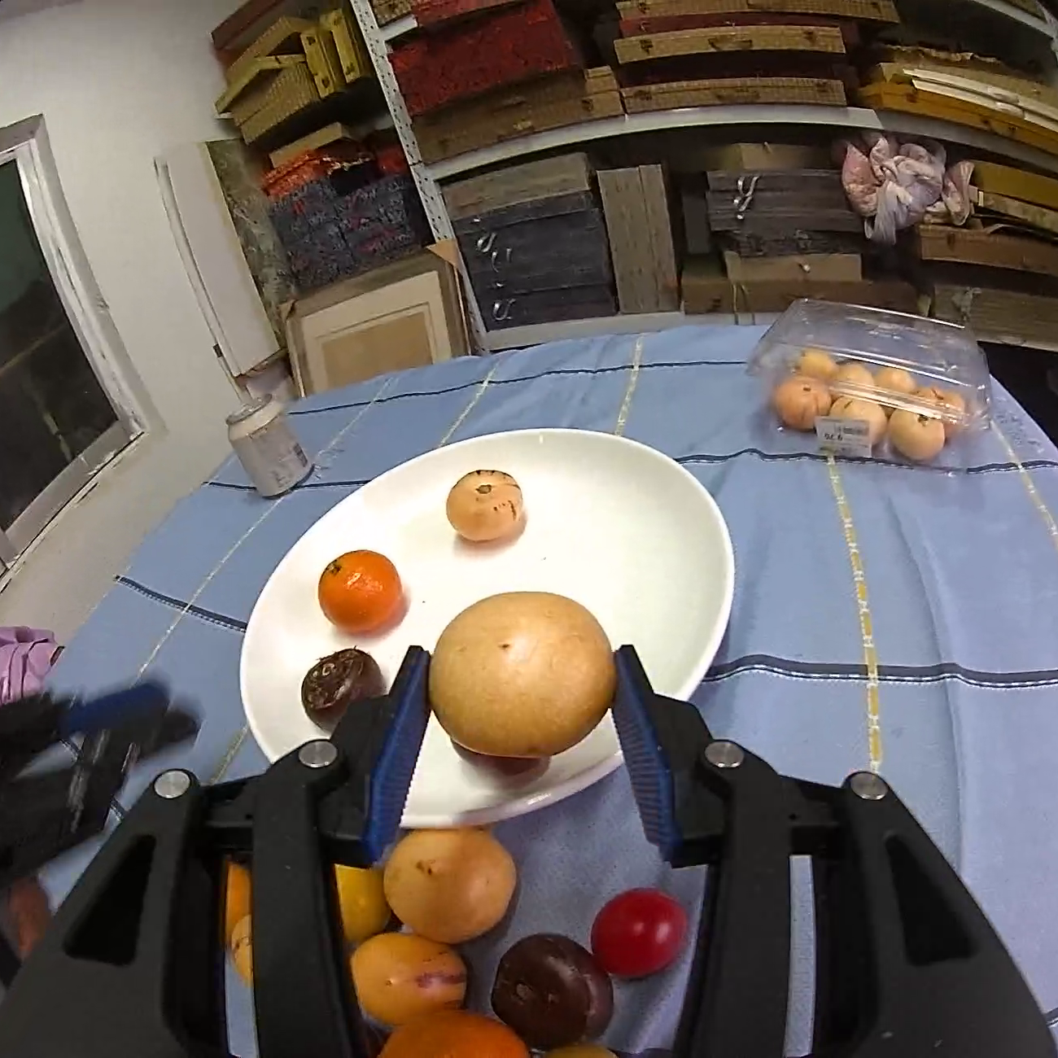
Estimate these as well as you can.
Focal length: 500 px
If the hand sits mid-frame, which side of it, left or right, has less room to spare because of the dark brown fruit located at (342,688)?
Answer:
left
If the large tan round fruit located at (523,672) had been mistakenly moved to exactly where the dark brown fruit located at (342,688) is, which way would it need to go back in the image, left or right?
Answer:
right
If the dark brown fruit located at (342,688) were moved to exactly where the large tan round fruit located at (523,672) is, would it look bigger in the photo?
Answer:
yes
If a hook dragged the orange mandarin located at (358,591) horizontally until it lined up with the picture's centre, would it move right or left?
Answer:
right
Flicking between left and right images of a stereo camera here, which would appear to jump less: the large tan round fruit located at (523,672) or the pale peach fruit located at (487,507)?
Answer:
the pale peach fruit
